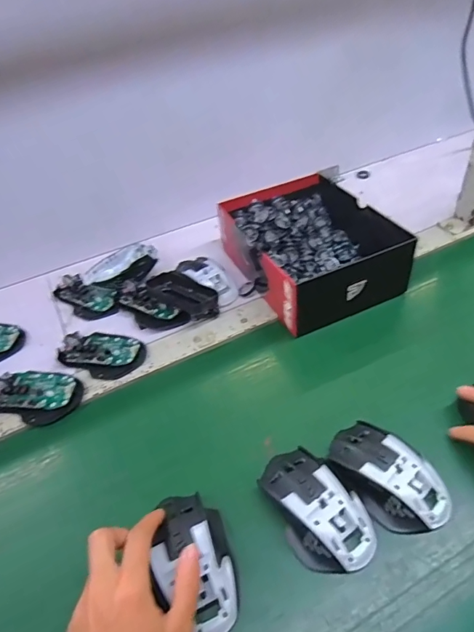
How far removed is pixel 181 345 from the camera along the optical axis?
0.588 metres

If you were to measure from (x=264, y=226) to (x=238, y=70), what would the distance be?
38.3 cm

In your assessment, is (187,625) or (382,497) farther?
(382,497)

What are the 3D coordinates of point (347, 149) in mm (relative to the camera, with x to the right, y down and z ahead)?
(240, -361, 947)

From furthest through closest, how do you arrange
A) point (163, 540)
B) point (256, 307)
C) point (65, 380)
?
point (256, 307), point (65, 380), point (163, 540)

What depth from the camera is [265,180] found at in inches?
39.03

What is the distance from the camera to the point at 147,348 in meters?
0.581

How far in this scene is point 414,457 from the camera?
1.338ft

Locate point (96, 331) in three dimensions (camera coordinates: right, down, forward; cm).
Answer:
(-19.8, 2.1, 61.6)

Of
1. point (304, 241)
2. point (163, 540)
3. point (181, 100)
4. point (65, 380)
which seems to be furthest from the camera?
point (181, 100)

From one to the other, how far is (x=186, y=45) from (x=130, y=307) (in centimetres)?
52.1

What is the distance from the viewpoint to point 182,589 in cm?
33.2

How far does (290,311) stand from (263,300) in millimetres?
87

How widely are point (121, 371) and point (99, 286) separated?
0.172 meters

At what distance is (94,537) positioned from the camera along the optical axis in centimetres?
35.1

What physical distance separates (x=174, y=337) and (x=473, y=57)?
0.710m

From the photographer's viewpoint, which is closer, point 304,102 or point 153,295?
point 153,295

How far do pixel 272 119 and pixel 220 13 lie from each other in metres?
0.216

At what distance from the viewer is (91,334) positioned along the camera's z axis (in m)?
0.611

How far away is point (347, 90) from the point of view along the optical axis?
0.877 meters

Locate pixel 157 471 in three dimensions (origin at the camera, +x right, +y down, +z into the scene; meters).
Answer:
(-0.151, 0.296, 0.832)

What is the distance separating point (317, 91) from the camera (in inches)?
34.77

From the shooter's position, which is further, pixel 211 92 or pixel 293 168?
pixel 293 168
